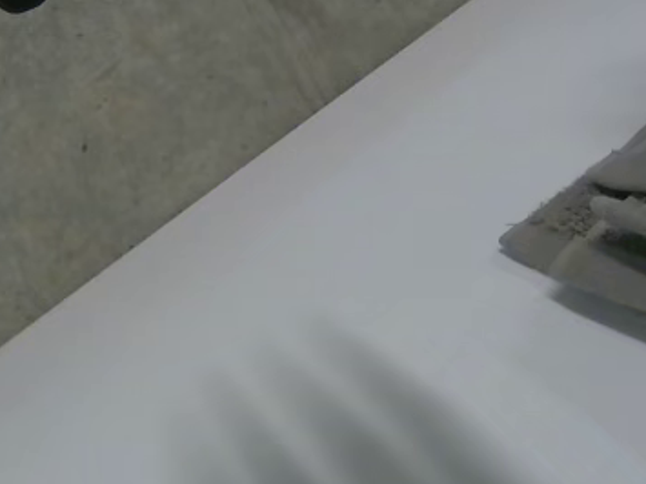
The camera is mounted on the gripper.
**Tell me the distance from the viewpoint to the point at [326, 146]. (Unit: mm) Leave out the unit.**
581

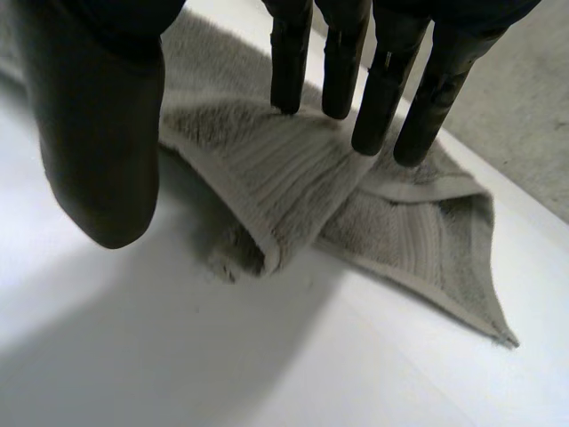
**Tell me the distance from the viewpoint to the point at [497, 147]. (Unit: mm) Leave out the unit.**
593

